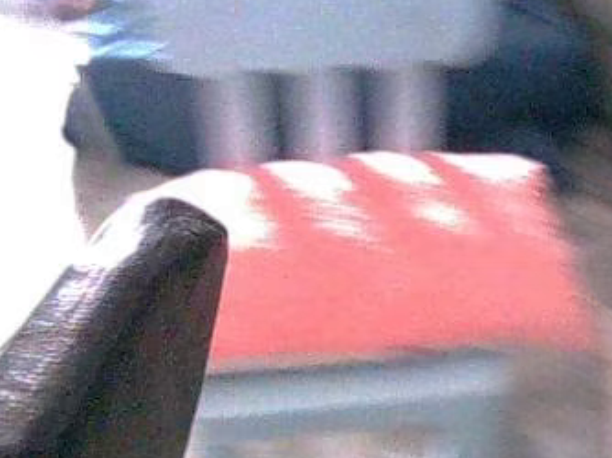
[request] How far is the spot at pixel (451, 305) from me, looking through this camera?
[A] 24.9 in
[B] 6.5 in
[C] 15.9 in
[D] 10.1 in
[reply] A
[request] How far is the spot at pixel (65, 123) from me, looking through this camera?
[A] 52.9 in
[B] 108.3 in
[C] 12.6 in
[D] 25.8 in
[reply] A
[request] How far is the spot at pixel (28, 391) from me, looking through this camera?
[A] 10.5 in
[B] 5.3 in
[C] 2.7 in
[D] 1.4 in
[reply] C
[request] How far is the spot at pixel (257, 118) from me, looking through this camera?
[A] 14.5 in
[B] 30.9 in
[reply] B
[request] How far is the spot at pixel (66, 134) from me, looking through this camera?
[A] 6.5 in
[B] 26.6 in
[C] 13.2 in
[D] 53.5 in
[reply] D
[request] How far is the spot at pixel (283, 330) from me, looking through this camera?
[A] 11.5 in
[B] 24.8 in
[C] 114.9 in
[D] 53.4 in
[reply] B
